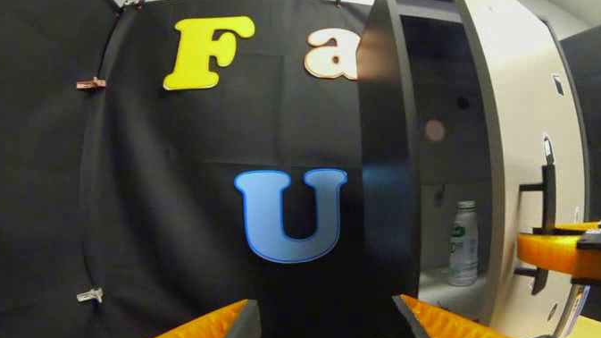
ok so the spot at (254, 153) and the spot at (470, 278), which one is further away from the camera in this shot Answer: The spot at (254, 153).
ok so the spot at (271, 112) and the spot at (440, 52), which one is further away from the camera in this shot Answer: The spot at (271, 112).
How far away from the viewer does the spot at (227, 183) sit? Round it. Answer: Approx. 79 cm.
